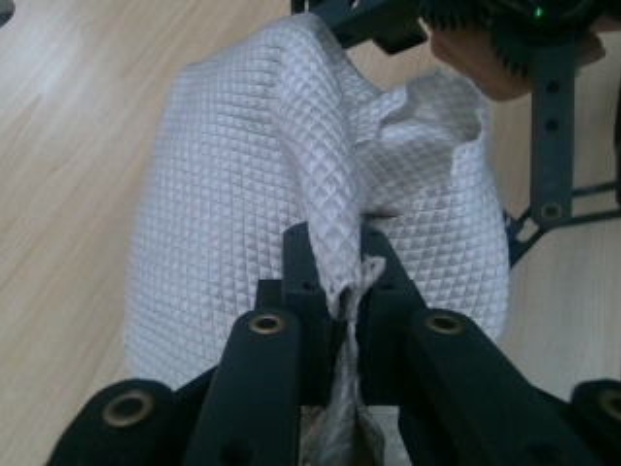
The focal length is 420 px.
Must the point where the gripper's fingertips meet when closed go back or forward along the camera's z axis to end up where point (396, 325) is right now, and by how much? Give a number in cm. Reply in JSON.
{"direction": "back", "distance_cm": 3.6}

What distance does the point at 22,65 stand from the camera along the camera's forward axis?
1.040 feet

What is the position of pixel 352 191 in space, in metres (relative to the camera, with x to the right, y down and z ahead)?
(0.009, -0.009, 0.091)

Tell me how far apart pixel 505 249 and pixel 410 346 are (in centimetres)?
4.6

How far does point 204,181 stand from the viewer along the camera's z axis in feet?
0.415

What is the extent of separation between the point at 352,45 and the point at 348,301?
0.108 meters

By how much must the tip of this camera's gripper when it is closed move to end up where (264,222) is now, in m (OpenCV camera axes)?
(-0.016, -0.009, 0.002)

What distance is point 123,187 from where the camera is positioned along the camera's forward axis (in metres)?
0.270

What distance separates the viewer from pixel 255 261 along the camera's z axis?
0.116m

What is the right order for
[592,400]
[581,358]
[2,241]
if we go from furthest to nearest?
1. [2,241]
2. [581,358]
3. [592,400]

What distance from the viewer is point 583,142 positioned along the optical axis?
28.0 centimetres

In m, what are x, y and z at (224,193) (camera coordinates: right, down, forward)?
(-0.025, -0.012, 0.122)

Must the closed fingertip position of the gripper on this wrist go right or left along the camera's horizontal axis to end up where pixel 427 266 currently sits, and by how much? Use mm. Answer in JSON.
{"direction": "right", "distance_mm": 24}

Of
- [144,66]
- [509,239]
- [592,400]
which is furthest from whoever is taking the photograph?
[144,66]

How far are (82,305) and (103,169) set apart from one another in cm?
9.4

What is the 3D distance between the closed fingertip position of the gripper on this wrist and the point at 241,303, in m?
0.028

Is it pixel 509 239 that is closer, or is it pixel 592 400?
pixel 592 400

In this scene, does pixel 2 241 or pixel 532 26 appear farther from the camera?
pixel 2 241

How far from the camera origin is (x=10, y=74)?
314 millimetres

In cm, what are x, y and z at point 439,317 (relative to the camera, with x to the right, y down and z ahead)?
(2.2, 1.4, 7.2)

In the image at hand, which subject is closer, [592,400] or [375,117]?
[592,400]

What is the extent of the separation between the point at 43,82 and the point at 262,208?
0.966 feet

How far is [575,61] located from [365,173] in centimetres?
6.5

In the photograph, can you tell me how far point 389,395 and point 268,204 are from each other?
58 mm

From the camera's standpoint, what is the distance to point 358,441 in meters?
0.085

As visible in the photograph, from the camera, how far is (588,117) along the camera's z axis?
11.36 inches

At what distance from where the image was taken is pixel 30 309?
0.778ft
